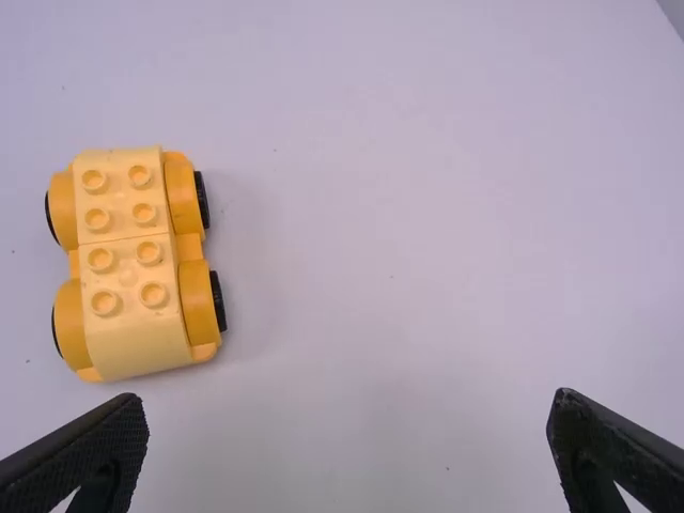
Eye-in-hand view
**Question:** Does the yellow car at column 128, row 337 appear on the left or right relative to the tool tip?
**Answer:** Left

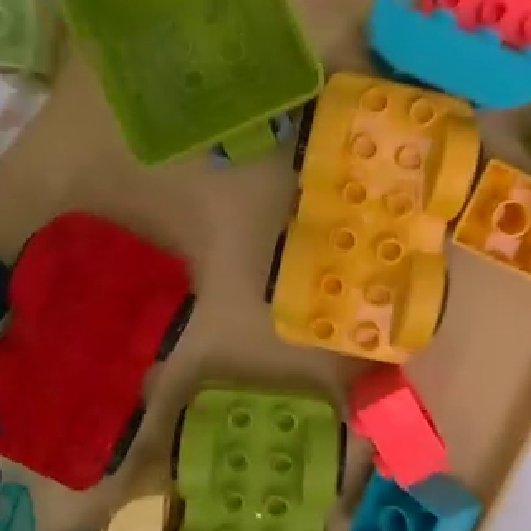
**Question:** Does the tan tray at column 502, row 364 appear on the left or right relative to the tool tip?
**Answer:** Right

